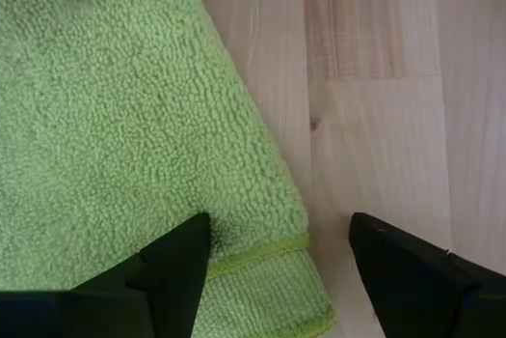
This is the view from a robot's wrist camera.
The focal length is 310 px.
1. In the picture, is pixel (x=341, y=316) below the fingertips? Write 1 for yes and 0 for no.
1
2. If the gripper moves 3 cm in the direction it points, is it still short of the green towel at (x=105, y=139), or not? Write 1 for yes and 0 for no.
0
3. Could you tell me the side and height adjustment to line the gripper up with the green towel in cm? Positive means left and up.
(6.2, 3.0)
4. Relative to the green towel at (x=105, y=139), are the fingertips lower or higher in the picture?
lower
